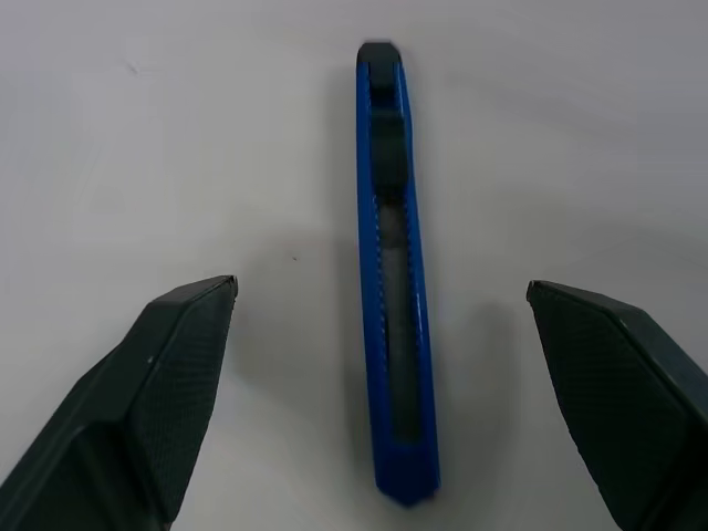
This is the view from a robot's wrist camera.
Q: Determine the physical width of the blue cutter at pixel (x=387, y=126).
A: Approx. 15 mm.
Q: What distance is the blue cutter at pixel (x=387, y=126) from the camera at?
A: Approx. 119 mm.
